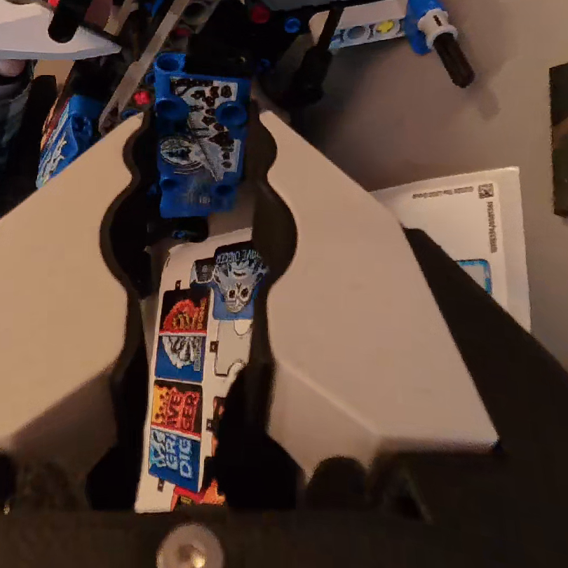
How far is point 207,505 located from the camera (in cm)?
19.0

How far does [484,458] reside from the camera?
7.1cm

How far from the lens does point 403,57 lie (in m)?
0.155

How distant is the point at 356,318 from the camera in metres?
0.083
